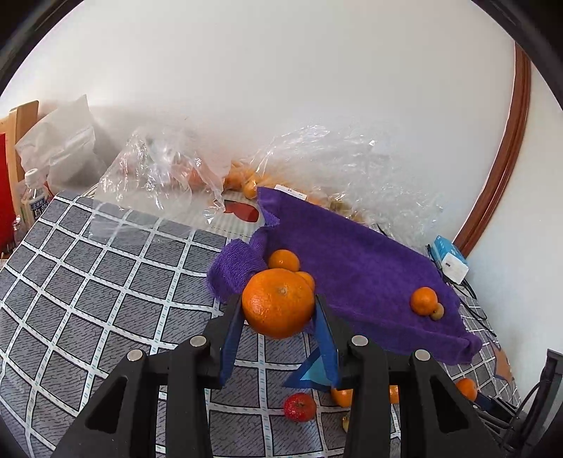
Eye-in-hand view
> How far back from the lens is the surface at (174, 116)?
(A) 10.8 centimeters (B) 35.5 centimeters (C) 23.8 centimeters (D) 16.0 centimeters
B
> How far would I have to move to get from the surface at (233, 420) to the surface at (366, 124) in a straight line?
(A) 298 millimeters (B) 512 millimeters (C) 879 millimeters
B
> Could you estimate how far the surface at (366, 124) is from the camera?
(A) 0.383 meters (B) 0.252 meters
A
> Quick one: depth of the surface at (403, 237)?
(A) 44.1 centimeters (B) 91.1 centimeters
A
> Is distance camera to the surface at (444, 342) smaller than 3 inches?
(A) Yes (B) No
B
